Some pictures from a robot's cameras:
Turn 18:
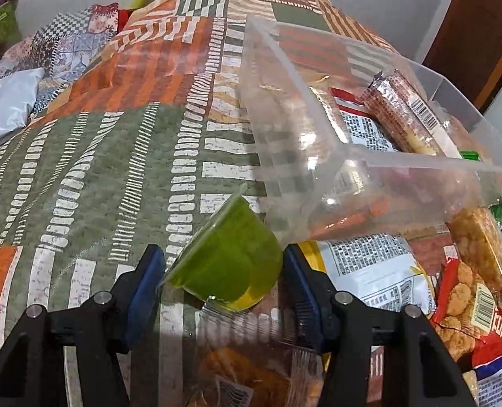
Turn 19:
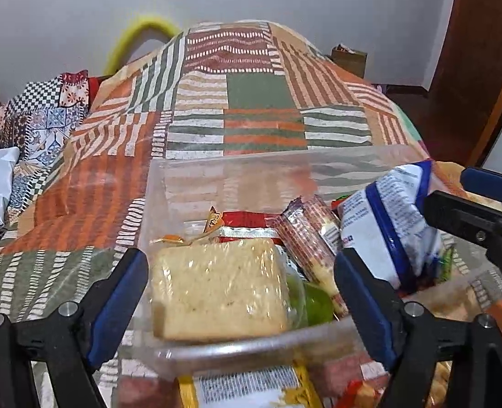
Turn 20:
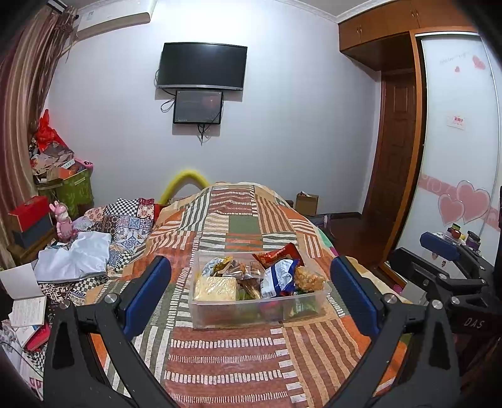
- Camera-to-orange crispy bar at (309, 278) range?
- Approximately 33 centimetres.
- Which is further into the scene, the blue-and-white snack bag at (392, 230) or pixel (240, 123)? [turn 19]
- I'd go with pixel (240, 123).
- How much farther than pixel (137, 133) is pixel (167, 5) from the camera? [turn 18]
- Looks like 21 centimetres.
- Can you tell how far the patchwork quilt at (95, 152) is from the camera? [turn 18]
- Roughly 14 centimetres from the viewpoint.
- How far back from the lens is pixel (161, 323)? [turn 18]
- The depth is 10 centimetres.
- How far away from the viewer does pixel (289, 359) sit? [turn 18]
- Estimated at 10 centimetres.
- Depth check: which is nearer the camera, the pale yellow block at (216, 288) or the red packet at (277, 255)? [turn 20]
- The pale yellow block is in front.
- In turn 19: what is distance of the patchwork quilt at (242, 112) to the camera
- It's 41 centimetres away.
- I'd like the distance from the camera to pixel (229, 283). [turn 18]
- Around 10 centimetres.
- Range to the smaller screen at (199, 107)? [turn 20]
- Close to 139 centimetres.
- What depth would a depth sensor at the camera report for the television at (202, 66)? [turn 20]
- Around 126 centimetres.
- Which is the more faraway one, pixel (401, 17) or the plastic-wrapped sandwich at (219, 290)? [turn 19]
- I think pixel (401, 17).
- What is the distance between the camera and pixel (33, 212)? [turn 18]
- About 10 centimetres from the camera.
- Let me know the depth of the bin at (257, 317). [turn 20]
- Close to 30 centimetres.
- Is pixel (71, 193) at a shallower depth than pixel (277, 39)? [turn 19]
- Yes
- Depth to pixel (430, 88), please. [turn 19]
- 186 centimetres.
